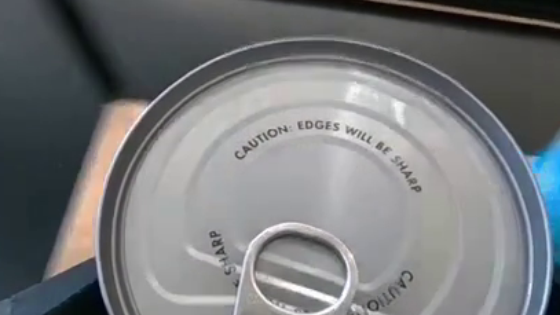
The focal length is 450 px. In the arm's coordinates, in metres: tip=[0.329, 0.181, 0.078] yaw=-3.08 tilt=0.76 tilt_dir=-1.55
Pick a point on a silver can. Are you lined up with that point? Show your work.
Silver can: pixel (325, 262)
Where the gripper would land if lowered vertically: (313, 260)
Offset right in the picture ≈ -0.001 m
Offset up in the picture ≈ -0.007 m
Picture right, in the arm's axes = (cos(yaw), sin(yaw)) = (cos(-3.08), sin(-3.08)) = (-0.998, -0.062)
Picture up, in the arm's axes = (-sin(yaw), cos(yaw)) = (0.062, -0.998)
Move = offset right × picture right + offset up × picture up = -0.001 × (-0.998, -0.062) + (-0.007) × (0.062, -0.998) = (0.001, 0.007) m
New position = tip + move = (0.329, 0.181) + (0.001, 0.007) = (0.330, 0.188) m
Length of the move = √(0.001² + 0.007²) = 0.007 m
Lined up (within 0.02 m)? 0.007 < 0.02, so yes
